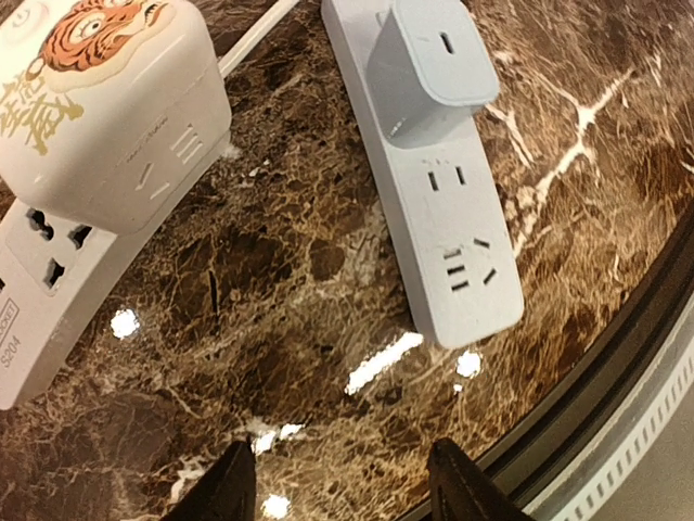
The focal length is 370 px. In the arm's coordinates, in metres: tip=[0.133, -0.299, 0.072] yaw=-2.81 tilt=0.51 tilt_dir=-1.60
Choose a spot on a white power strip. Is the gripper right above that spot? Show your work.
White power strip: at (441, 206)
Going straight down, the gripper lands at: (317, 395)
Gap right in the image: about 0.045 m
Gap up in the image: about 0.078 m
Image right, in the arm's axes = (cos(yaw), sin(yaw)) = (cos(-2.81), sin(-2.81)) = (-0.946, -0.326)
Image up, in the arm's axes = (-sin(yaw), cos(yaw)) = (0.326, -0.946)
Move = gap right * image right + gap up * image up = 0.045 * (-0.946, -0.326) + 0.078 * (0.326, -0.946) = (-0.017, -0.088) m
Target = tip + move = (0.133, -0.299) + (-0.017, -0.088) = (0.116, -0.387) m
Length of the move = sqrt((-0.017)^2 + (-0.088)^2) = 0.090 m
Lined up (within 0.02 m)? 0.090 >= 0.02, so no
